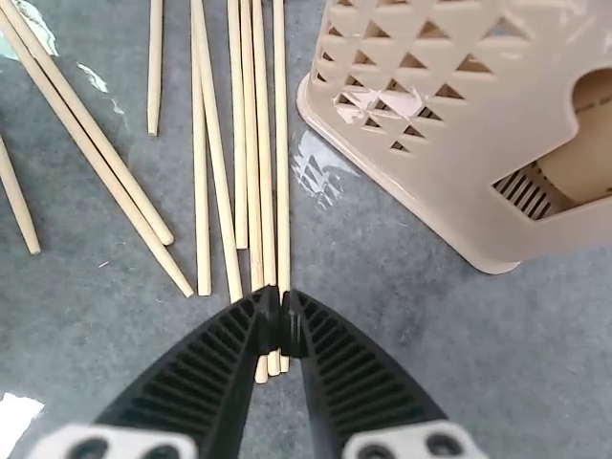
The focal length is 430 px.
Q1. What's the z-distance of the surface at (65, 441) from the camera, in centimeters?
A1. It's roughly 7.0 cm from the lens.

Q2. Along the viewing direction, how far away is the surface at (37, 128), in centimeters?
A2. I'd estimate 20.2 cm.

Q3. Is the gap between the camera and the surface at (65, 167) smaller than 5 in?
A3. No.

